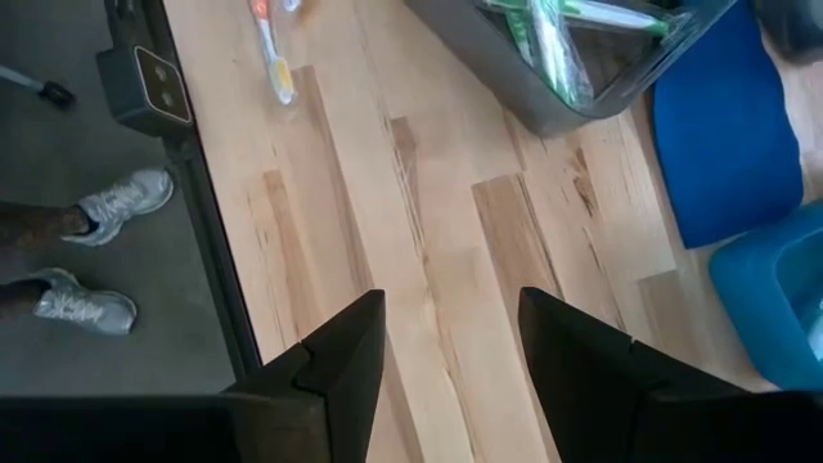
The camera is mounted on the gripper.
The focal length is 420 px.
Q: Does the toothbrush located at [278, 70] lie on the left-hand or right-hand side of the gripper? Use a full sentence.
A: From the hand's current position, the toothbrush located at [278, 70] is to the left.
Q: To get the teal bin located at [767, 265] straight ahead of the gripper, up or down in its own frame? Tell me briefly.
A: It's down in the gripper's frame.
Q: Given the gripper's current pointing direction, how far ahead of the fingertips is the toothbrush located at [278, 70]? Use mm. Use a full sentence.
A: The along-axis distance from the fingertips to the toothbrush located at [278, 70] works out to 222 mm.
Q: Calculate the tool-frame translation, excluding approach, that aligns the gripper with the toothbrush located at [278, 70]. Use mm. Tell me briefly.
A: Shift 111 mm left and 59 mm up.
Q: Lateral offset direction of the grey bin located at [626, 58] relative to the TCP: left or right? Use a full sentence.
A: In the photo, the grey bin located at [626, 58] is found to the right of the gripper.
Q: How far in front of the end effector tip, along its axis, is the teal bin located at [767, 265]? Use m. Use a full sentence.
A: The approach-axis offset between the TCP and the teal bin located at [767, 265] is 0.129 m.
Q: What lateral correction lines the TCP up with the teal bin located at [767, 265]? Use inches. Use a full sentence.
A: Compared with the fingertips, the teal bin located at [767, 265] sits off to the side by 7.8 in right.
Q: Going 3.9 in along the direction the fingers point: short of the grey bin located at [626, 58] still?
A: yes
